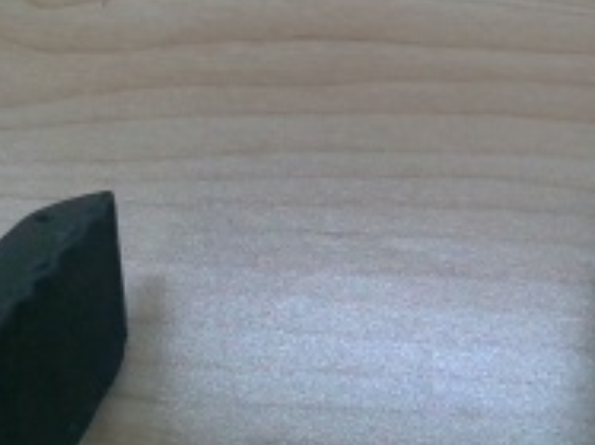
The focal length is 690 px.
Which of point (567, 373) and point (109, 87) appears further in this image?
point (109, 87)

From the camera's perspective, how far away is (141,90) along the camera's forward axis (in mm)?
129

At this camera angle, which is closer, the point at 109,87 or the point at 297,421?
the point at 297,421

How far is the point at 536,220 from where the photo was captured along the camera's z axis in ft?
0.38

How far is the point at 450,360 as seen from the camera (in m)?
0.11

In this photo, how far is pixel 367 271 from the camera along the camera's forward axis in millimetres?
113

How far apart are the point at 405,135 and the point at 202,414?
59 mm

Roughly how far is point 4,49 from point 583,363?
118 millimetres

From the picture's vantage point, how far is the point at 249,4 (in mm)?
137

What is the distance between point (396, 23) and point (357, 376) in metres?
0.07

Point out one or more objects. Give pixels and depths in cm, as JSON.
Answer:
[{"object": "desk", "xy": [326, 4], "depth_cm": 13.7}]

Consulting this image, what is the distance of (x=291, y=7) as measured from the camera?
5.38 inches

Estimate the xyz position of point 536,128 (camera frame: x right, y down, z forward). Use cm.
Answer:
(4.4, -1.7, 12.4)

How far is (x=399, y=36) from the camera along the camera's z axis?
133mm

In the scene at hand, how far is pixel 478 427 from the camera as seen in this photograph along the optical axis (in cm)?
10.2

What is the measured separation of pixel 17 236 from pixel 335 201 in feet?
0.18

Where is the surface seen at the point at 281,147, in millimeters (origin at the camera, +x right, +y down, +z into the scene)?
(-3, -13, 123)
